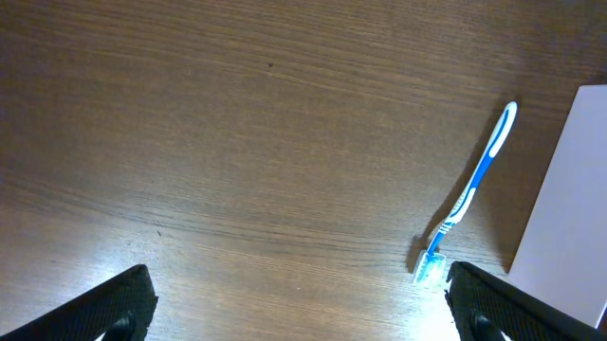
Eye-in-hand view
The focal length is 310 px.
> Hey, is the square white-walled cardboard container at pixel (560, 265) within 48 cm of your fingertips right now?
yes
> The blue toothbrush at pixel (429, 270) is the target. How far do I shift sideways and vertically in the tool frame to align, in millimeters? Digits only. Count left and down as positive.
-123, 149
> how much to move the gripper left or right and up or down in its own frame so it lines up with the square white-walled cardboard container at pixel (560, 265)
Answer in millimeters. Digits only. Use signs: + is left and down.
-201, 100
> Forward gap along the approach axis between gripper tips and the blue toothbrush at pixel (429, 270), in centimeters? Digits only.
15.8
